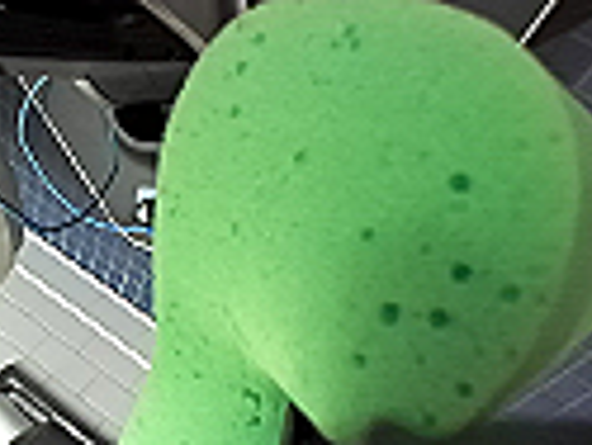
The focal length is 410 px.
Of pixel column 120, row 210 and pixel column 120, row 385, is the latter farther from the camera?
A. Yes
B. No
A
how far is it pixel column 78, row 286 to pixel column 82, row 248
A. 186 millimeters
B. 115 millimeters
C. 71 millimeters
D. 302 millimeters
B
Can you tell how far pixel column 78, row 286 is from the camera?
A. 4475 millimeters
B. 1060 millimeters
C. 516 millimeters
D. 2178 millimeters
B
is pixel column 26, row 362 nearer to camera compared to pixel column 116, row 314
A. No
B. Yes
B
